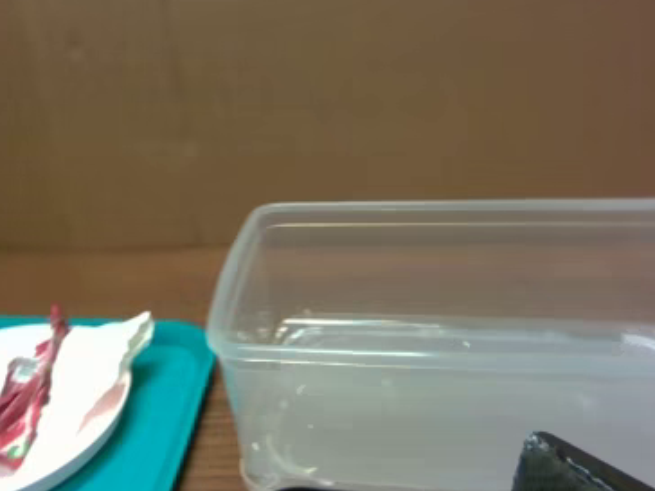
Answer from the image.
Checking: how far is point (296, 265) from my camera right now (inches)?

17.5 inches

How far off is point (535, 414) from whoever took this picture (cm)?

28.5 centimeters

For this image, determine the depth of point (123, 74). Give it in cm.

56.0 centimeters

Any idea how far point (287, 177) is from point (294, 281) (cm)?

18.5 centimeters

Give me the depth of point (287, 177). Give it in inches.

23.9 inches

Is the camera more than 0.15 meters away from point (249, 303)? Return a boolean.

True

